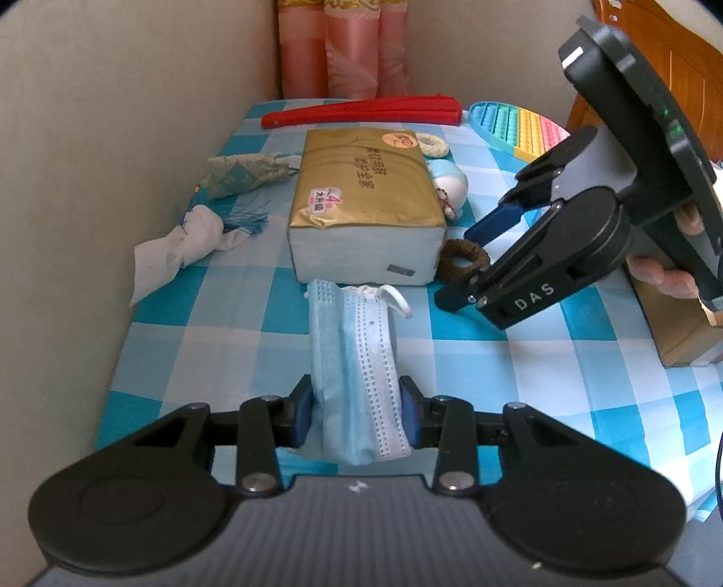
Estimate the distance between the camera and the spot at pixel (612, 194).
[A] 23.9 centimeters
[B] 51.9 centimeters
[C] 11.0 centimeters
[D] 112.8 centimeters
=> C
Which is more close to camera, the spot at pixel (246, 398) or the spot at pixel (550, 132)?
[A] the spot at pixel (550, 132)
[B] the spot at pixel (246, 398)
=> B
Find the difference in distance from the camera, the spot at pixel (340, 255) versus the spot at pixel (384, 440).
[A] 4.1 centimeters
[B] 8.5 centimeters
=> B
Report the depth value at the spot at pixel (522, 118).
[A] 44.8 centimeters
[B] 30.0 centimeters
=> A
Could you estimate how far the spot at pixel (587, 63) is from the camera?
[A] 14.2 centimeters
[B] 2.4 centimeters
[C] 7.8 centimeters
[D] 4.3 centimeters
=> C
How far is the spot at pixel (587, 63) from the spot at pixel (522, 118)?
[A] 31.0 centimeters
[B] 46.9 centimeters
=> B
